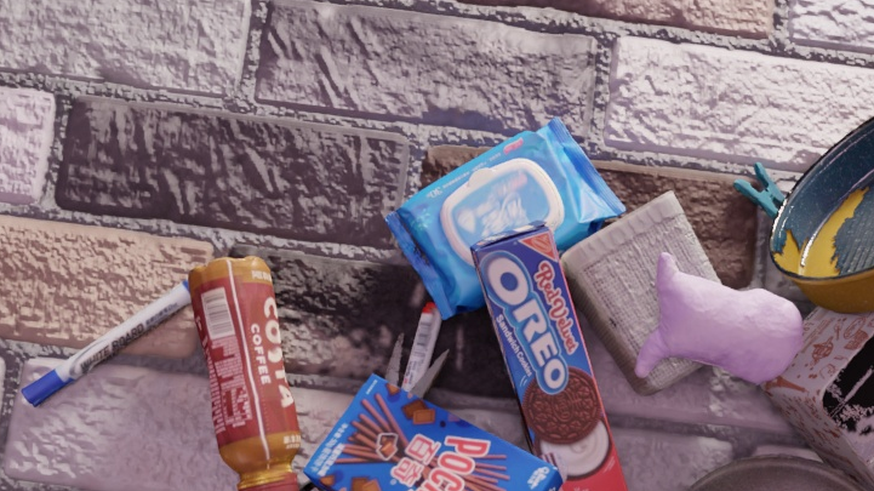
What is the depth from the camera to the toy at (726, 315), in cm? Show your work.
Edges: (642, 345), (802, 345)
Actual span across the line of sight ≈ 10.5 cm
Apparent span = 802 − 642 = 160 px
Focal length ≈ 1110 px
Depth = focal length × actual span / apparent span = 1110 × 10.5 / 160 = 72.8 cm
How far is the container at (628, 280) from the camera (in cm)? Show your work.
Edges: (611, 223), (693, 371)
Actual span across the line of sight ≈ 12.0 cm
Apparent span = √((693 − 611)² + (371 − 223)²) = 169 px
Depth = focal length × actual span / apparent span = 1110 × 12.0 / 169 = 78.8 cm
